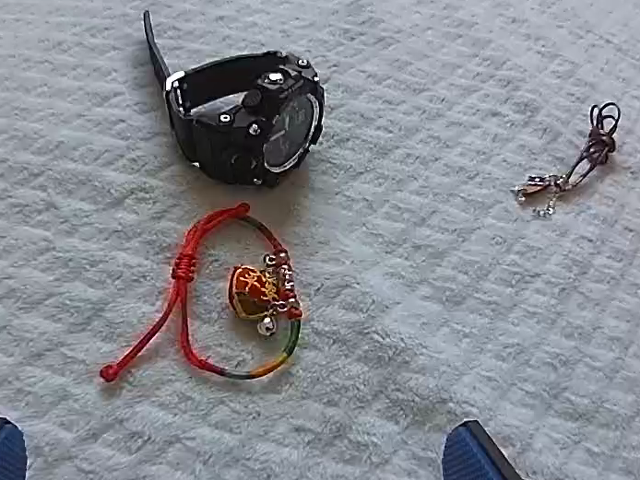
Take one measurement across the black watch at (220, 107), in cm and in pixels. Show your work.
Real span ≈ 7.6 cm
Edge pixels: (161, 91), (320, 136)
Span in the image = √((320 − 161)² + (136 − 91)²) = 165 px
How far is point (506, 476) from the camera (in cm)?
8.9
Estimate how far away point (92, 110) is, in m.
0.268
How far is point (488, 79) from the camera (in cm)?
31.4
